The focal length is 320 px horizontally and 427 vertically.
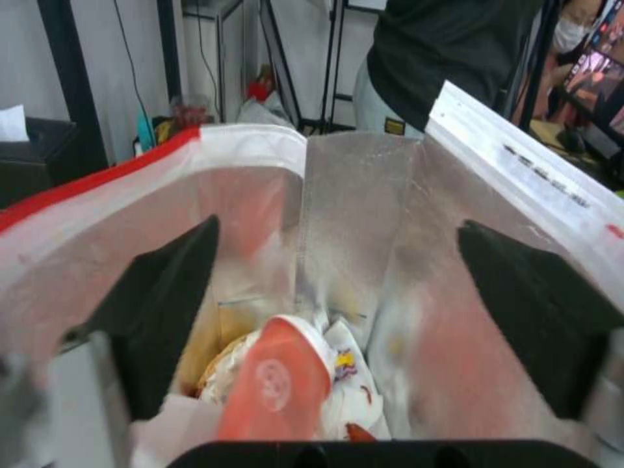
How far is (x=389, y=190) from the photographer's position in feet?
1.03

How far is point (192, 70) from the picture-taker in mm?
1538

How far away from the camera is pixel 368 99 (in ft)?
2.65

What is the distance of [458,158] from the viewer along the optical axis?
0.26 meters

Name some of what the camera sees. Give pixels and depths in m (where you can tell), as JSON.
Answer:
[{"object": "foil-lined bag", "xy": [364, 195], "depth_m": 0.314}, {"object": "red drink cup", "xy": [280, 383]}]

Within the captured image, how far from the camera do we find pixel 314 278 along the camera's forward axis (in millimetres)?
351

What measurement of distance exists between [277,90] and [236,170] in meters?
2.35

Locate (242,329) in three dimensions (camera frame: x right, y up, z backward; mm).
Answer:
(-85, -82, -376)

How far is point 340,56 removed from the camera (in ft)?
7.90

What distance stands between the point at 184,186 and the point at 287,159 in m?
0.09

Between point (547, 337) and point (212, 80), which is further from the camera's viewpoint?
point (212, 80)

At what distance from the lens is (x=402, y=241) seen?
1.102 feet

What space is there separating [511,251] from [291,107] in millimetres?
2458

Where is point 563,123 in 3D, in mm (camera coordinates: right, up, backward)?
(1174, 405, -1464)

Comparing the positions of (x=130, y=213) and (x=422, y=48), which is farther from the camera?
(x=422, y=48)

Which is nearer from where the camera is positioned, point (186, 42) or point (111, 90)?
point (111, 90)

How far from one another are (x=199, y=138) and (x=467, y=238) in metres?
0.21

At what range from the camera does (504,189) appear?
0.23 m
